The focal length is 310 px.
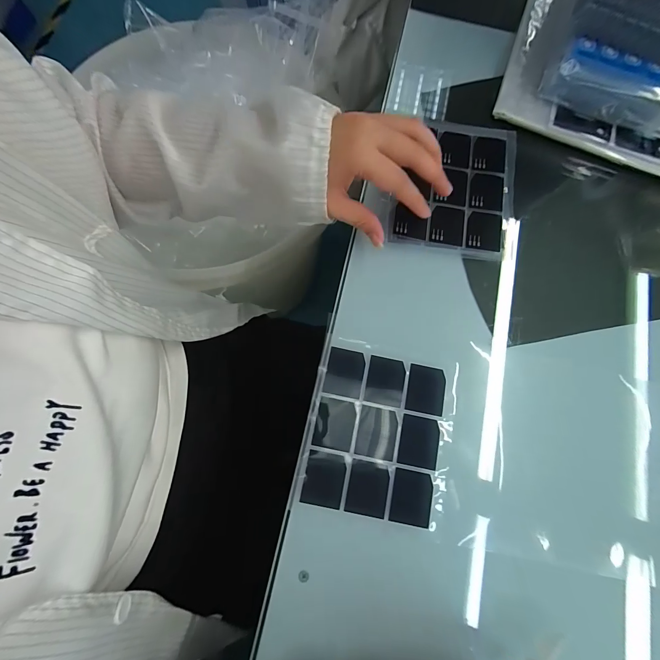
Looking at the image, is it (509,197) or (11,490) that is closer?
(11,490)

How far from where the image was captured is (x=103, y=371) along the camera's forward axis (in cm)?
21.9

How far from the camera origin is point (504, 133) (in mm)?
324

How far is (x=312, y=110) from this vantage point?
0.757ft

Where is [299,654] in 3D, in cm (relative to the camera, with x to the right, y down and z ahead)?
(-2.3, 24.3, 23.6)

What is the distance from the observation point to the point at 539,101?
0.327 m

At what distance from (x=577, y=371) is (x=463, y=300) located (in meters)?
0.124

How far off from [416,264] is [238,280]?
314 millimetres

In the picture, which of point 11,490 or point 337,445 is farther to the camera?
point 337,445

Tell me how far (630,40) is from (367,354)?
1.234 ft

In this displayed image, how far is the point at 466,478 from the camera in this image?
262mm

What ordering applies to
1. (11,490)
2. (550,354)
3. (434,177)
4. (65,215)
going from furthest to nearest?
(550,354) → (434,177) → (65,215) → (11,490)

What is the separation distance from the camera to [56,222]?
0.712 ft

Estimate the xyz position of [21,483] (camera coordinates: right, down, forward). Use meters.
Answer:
(-0.177, 0.088, 0.181)

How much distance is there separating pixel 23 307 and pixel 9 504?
112mm

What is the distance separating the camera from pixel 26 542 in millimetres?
177

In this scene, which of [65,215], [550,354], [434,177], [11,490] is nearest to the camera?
[11,490]

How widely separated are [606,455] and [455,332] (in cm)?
17.3

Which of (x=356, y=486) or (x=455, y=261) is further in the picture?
(x=455, y=261)

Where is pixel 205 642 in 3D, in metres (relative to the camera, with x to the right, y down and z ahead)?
(-0.131, 0.329, 0.331)

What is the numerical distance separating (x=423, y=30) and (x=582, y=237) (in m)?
0.371

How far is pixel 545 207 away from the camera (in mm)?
492

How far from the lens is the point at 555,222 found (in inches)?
19.60
